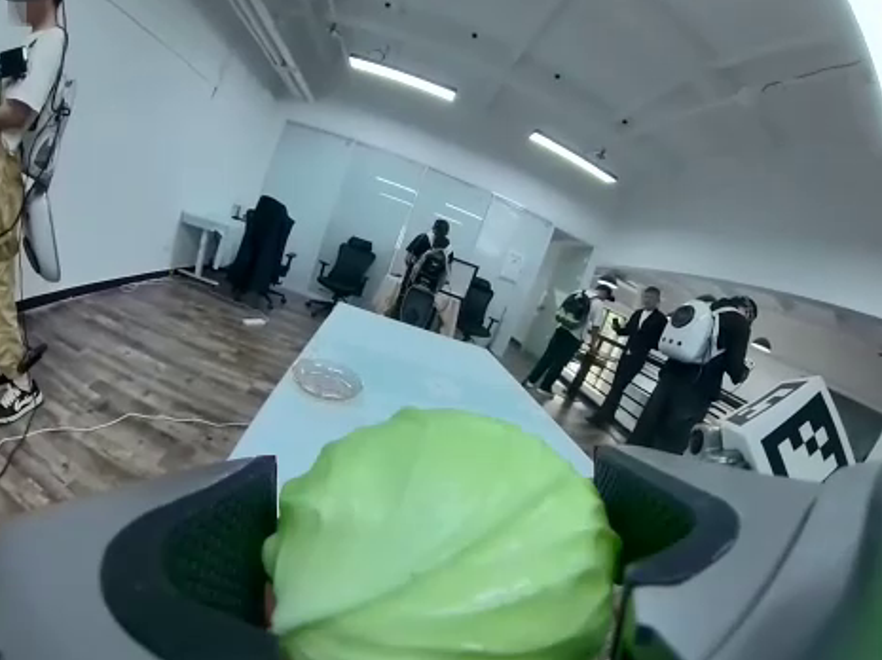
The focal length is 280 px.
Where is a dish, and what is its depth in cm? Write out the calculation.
Pixel: (330, 382)
Endpoints: (290, 372), (361, 387)
Apparent size = sqrt((361 - 290)^2 + (387 - 372)^2) = 73 px
True size ≈ 15.9 cm
Depth = focal length * true size / apparent size = 280 * 15.9 / 73 = 61.0 cm
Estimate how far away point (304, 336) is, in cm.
261.0
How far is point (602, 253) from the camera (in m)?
4.537
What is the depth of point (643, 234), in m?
3.667
